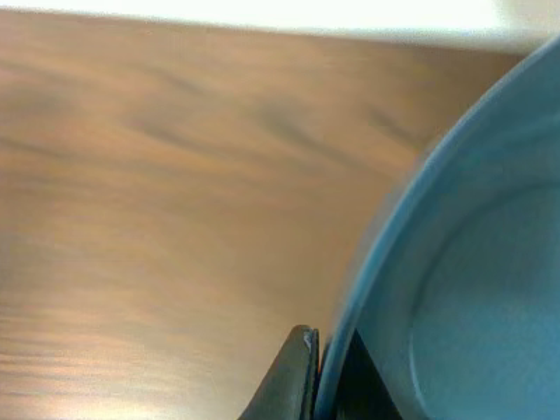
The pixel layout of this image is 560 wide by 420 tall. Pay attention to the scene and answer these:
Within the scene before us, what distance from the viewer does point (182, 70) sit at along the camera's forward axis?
1.142ft

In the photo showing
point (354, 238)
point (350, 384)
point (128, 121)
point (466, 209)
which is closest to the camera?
point (350, 384)

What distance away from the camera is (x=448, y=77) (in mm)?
338

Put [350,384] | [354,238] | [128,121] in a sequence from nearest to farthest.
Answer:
[350,384], [354,238], [128,121]

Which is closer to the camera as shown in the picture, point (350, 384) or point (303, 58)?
point (350, 384)

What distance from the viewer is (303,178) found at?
12.99 inches

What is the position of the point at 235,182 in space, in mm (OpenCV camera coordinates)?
(-31, -20, 332)

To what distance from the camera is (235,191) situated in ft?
1.085

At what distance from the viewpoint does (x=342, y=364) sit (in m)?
0.074

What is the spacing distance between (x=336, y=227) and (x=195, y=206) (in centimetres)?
10.2

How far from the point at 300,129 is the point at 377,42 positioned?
0.305 ft

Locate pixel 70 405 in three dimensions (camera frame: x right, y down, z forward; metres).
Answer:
(-0.136, 0.128, 0.312)

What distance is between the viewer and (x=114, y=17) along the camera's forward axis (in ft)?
1.172

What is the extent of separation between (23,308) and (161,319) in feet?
0.309

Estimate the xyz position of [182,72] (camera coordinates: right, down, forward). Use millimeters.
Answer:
(-73, -105, 348)

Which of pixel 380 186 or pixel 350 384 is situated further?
pixel 380 186

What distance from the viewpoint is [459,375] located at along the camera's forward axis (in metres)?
0.126

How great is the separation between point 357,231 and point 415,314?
19.8 cm

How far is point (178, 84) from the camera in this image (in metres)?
0.346

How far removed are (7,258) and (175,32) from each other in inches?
7.96

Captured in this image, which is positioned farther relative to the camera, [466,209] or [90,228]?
[90,228]

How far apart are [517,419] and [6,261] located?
32.8cm

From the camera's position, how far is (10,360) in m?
0.319
